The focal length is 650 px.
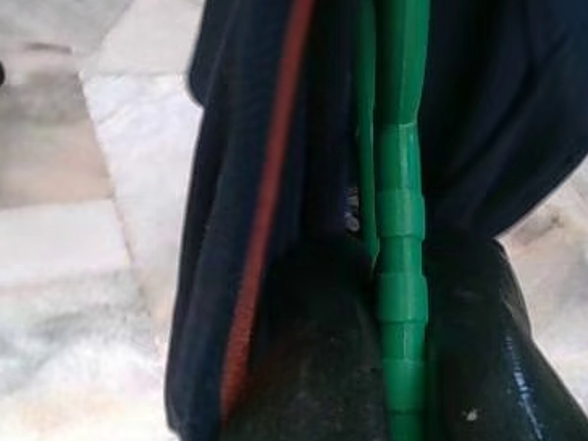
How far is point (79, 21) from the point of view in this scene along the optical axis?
3.437 ft

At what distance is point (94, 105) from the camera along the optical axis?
0.96 metres

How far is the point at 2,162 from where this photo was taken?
904 mm

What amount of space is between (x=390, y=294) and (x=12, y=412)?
0.77 metres

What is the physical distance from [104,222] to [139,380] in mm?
224

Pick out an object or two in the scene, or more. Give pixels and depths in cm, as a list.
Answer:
- green bar (399,256): 7.5 cm

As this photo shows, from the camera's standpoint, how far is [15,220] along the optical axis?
0.86 meters

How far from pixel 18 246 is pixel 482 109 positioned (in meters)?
0.84

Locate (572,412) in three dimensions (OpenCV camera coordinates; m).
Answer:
(0.027, 0.019, 0.061)

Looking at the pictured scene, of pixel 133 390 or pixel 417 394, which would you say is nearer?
pixel 417 394

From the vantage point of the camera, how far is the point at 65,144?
927 mm

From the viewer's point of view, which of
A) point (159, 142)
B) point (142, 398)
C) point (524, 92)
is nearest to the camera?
point (524, 92)

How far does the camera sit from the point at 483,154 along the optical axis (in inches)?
3.92

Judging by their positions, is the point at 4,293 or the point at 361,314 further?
the point at 4,293

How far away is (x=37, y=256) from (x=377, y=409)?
845 millimetres

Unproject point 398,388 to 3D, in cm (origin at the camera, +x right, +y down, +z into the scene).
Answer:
(1.1, 1.8, 6.6)

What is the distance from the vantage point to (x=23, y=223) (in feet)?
2.81

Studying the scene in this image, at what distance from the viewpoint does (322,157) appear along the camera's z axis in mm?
85
